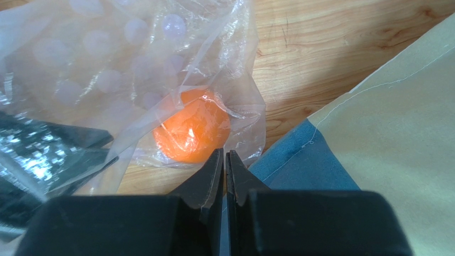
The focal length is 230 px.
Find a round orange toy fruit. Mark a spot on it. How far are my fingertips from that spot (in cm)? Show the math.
Where the fingertips would meet: at (223, 153), depth: about 14.9 cm
Round orange toy fruit: at (193, 133), depth: about 20.7 cm
Ahead = object depth - fingertip depth = 20.7 - 14.9 = 5.8 cm
Right of the fingertips: about -2.7 cm
Down from the fingertips: about -1.1 cm
Total distance = sqrt(ahead^2 + right^2 + down^2) = sqrt(5.8^2 + (-2.7)^2 + (-1.1)^2) = 6.5 cm
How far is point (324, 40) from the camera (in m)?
0.231
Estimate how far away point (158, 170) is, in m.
0.298
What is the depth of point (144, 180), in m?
0.305
